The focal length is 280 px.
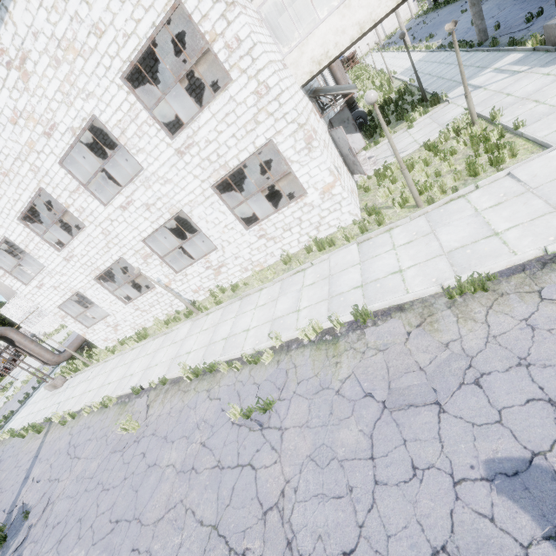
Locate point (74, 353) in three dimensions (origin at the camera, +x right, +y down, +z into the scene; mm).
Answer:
(-12756, 4705, 17406)

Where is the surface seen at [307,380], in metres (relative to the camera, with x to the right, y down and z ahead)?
(0.64, 2.25, 6.13)

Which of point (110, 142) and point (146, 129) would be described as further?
point (110, 142)

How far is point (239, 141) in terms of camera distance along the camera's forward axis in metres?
8.98

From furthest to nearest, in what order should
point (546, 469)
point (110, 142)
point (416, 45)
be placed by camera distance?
point (416, 45), point (110, 142), point (546, 469)

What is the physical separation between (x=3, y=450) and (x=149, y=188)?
60.8ft

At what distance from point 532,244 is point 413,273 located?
211 cm

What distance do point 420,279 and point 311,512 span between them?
4.86 meters

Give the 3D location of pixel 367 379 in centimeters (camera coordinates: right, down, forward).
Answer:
(166, 189, 518)

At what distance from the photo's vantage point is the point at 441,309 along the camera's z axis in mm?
5348

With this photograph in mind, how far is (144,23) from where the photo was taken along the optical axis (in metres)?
7.51

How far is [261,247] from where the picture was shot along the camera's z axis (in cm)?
1142

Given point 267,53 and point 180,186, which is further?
point 180,186

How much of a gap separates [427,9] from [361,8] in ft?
197

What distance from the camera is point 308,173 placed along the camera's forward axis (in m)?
9.26

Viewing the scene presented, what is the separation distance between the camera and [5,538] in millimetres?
9008

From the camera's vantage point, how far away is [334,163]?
986cm

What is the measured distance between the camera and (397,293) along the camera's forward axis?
634 centimetres

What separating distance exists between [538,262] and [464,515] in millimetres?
4173

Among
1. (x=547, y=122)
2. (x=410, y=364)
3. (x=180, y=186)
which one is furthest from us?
(x=180, y=186)

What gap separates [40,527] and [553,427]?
12855mm

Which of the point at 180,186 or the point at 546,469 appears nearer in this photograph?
the point at 546,469

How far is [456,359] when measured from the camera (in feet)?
14.8
